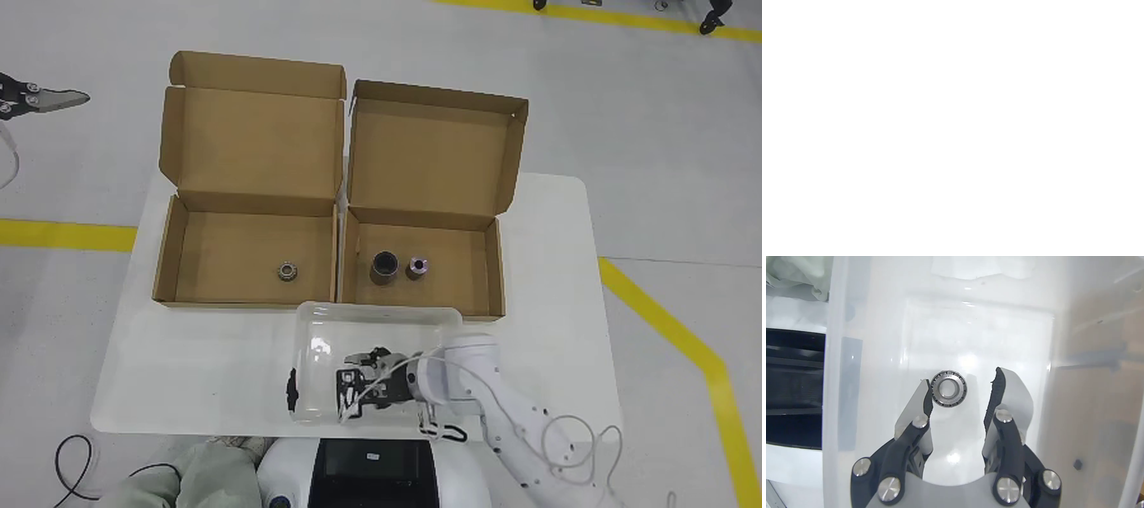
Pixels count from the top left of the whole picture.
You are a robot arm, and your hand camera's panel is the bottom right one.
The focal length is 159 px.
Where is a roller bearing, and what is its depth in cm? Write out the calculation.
Pixel: (949, 391)
Endpoints: (946, 370), (952, 407)
Size in the image = sqrt((952 - 946)^2 + (407 - 370)^2) = 37 px
Real size ≈ 3.8 cm
Distance = focal length * real size / size in the image = 159 * 3.8 / 37 = 16.3 cm
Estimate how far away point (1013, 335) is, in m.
0.174
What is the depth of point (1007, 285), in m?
0.141
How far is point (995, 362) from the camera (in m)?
0.175
